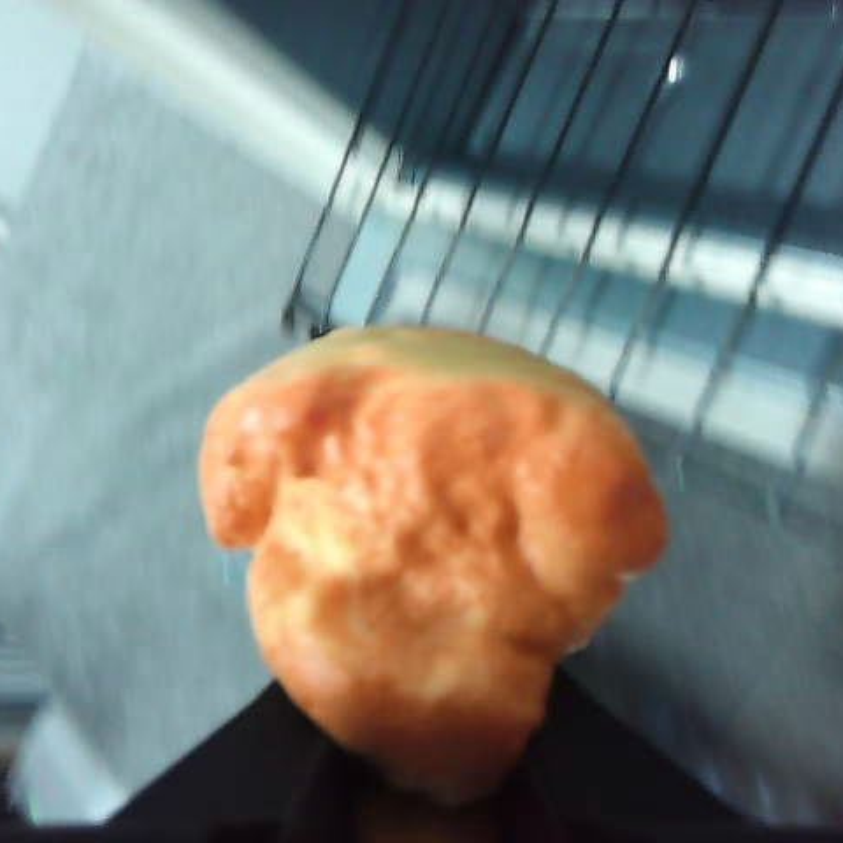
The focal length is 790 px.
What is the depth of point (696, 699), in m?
0.24
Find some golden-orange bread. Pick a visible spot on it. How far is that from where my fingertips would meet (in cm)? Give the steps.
Where the fingertips would meet: at (424, 609), depth ≈ 12.3 cm
Golden-orange bread: at (445, 504), depth ≈ 7.3 cm
Forward = object depth − fingertip depth = 7.3 − 12.3 = -5.0 cm
Right of the fingertips ≈ 0.2 cm
Down from the fingertips ≈ -2.2 cm
Total distance = √(forward² + right² + down²) = √((-5.0)² + 0.2² + (-2.2)²) = 5.5 cm
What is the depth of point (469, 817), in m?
0.08
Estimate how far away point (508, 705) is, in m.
0.07
